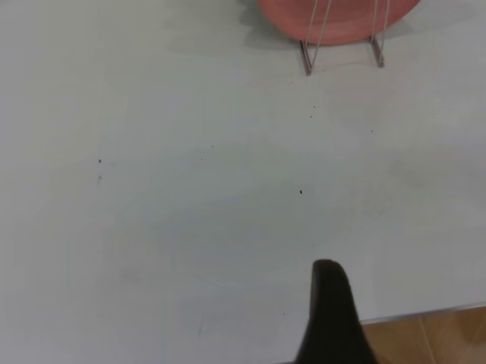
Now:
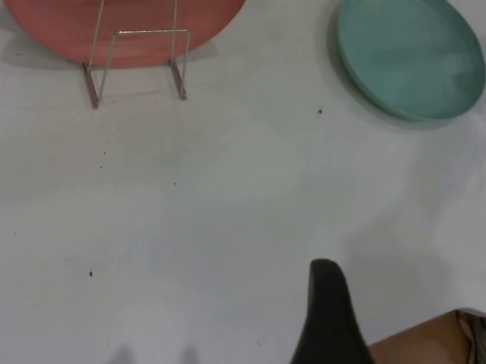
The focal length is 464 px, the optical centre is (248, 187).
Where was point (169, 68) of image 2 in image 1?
[370, 44]
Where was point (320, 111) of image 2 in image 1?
out of view
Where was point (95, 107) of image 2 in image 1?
[308, 74]
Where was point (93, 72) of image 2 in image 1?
[308, 48]
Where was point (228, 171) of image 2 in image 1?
[421, 123]
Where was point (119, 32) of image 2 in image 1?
[331, 15]
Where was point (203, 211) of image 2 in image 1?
[396, 154]
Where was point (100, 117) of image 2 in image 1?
[312, 81]
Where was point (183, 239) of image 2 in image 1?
[377, 174]
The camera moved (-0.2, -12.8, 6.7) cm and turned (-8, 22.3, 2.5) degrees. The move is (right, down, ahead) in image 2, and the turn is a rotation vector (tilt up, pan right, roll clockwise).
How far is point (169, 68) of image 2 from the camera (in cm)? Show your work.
In image 1: (370, 44)
Lens distortion: small
Corrected for the turn = (370, 44) rotated by (8, -22.3, -2.5) degrees = (180, -28)
Shift in y = -28 − 68 = -96 px
Pixels from centre = -28 − 187 = -215 px
Depth = (focal length × move down − pixels from centre × move ahead) / shift = (464 × (-12.8) − (-215) × 6.7) / (-96) = (-5939.2 − (-1440.5)) / (-96) = -4498.7 / (-96) = 46.9 cm
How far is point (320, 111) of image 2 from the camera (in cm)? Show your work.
In image 1: out of view, so can't triangulate
Estimated depth ≈ 50.3 cm
